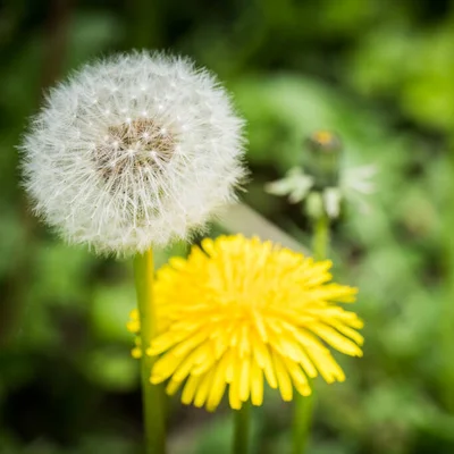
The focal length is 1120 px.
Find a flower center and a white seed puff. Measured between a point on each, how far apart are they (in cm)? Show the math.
Flower center: pixel (134, 149), depth ≈ 20.2 cm
White seed puff: pixel (133, 152), depth ≈ 20.2 cm
Gap across the image ≈ 0.1 cm
Depth gap = 20.2 - 20.2 = 0.0 cm
Straight-line distance = √(gap across the image² + depth gap²) = √(0.1² + 0.0²) = 0.1 cm
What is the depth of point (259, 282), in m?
0.220
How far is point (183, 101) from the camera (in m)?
0.214
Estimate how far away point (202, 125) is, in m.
0.214
